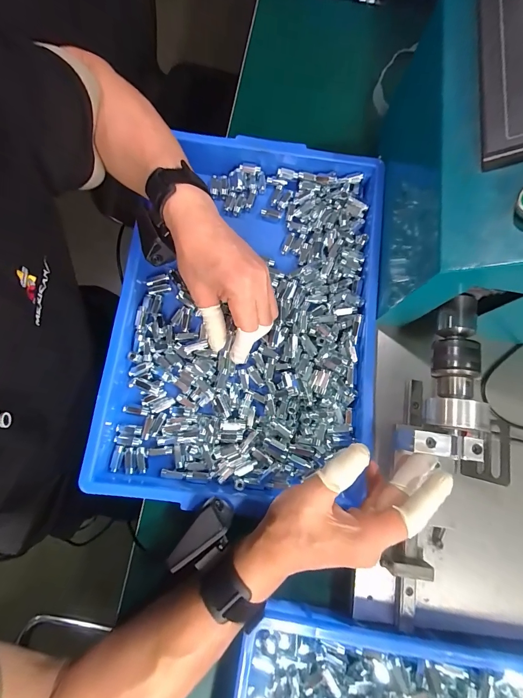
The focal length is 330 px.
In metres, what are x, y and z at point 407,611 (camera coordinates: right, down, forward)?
(0.142, 0.256, 0.320)

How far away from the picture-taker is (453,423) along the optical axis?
280 mm

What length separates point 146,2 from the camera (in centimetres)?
108.0

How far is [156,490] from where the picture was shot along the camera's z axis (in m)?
0.32

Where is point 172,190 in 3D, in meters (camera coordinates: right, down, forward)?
(-0.082, -0.146, 0.305)

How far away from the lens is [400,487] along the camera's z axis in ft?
0.91

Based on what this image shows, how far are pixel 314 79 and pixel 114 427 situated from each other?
2.607ft

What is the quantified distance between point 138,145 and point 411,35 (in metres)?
0.52

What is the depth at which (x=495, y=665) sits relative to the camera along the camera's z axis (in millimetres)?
291

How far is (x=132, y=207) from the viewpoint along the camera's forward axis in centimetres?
78.8

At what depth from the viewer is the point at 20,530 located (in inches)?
16.86

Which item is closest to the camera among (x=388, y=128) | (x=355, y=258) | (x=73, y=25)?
(x=355, y=258)

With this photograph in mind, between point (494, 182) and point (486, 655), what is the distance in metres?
0.41

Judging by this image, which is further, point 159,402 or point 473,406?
point 159,402

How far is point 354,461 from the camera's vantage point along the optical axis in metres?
0.26

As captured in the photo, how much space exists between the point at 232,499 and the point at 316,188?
384 mm

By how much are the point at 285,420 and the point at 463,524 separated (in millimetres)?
217

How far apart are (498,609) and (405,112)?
0.83 metres

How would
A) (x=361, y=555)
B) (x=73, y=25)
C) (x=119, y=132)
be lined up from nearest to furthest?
(x=361, y=555) → (x=119, y=132) → (x=73, y=25)

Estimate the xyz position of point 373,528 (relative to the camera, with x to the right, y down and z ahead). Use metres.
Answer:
(0.084, 0.135, 0.248)

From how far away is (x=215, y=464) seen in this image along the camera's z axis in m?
0.36

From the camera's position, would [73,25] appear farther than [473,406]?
Yes

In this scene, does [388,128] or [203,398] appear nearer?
[203,398]
